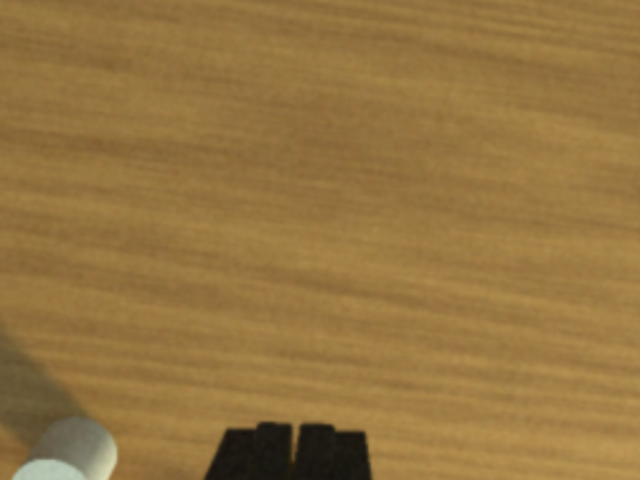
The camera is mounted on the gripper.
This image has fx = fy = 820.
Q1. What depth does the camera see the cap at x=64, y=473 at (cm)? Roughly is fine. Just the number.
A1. 27

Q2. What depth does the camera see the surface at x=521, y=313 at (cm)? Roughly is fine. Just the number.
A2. 27

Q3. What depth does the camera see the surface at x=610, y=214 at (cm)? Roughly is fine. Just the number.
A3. 26

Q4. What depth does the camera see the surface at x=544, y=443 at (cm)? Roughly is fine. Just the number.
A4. 29

